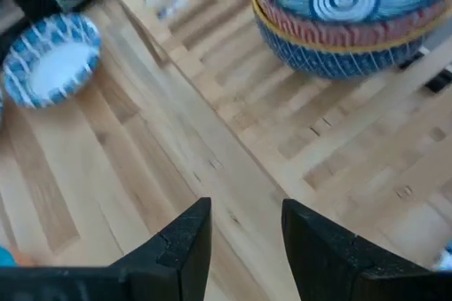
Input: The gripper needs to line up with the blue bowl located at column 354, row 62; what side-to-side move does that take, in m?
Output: 0.064 m right
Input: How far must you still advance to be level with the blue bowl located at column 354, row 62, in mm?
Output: 74 mm
